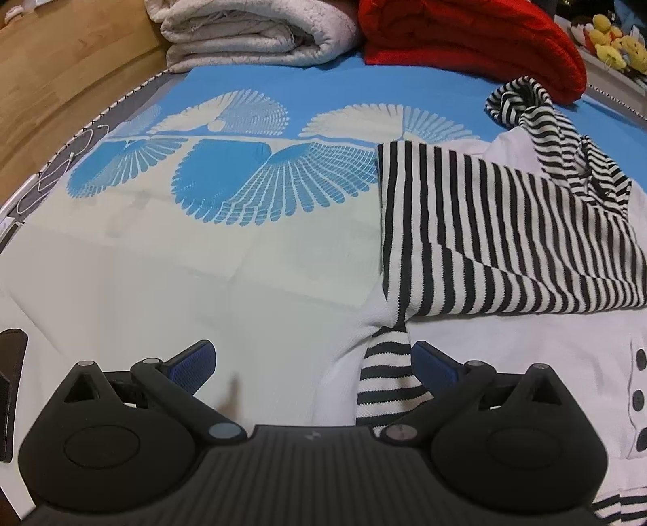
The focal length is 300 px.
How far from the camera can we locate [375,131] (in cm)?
37.1

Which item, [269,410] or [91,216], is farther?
[91,216]

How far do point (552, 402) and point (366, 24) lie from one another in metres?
0.732

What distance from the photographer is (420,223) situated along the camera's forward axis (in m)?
0.239

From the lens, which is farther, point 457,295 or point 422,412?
point 457,295

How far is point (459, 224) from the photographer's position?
0.240m

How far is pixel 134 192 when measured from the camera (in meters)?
0.342

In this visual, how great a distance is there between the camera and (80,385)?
0.226 ft

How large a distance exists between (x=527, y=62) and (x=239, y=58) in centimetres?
70.5

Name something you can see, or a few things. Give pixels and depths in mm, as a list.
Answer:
- striped cuff (384, 380): 181 mm
- folded grey blanket (251, 36): 567 mm
- red knit (464, 36): 444 mm
- striped hood (521, 101): 345 mm
- blue-and-white fan-print bed sheet (242, 182): 325 mm

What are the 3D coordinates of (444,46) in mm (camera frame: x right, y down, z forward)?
(289, -499, 491)

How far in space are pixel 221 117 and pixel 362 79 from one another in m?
0.282

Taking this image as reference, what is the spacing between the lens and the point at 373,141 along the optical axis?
1.166ft

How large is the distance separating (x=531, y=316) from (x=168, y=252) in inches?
12.94

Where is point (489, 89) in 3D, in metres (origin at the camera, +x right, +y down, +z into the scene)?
(0.370, -0.382, 0.477)

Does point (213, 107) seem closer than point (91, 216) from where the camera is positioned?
No

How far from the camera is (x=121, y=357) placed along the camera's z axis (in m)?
0.207

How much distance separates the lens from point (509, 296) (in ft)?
0.591
